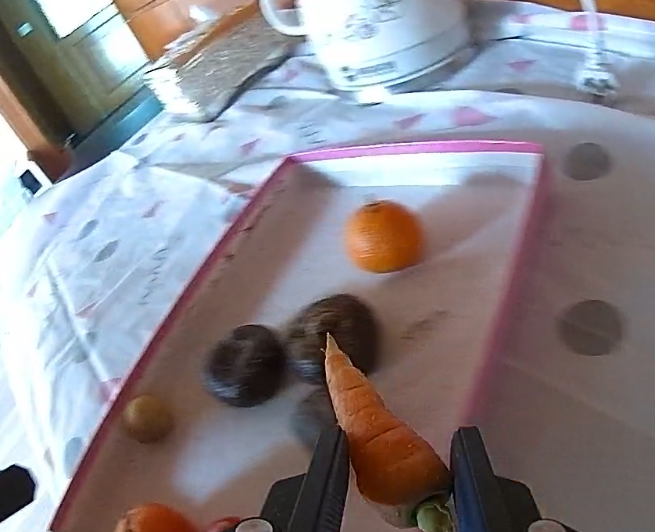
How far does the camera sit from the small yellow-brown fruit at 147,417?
~23.7 centimeters

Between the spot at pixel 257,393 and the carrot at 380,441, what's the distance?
~12.6 centimeters

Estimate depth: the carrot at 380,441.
~11.0 centimeters

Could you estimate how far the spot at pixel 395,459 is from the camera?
~10.6 centimeters

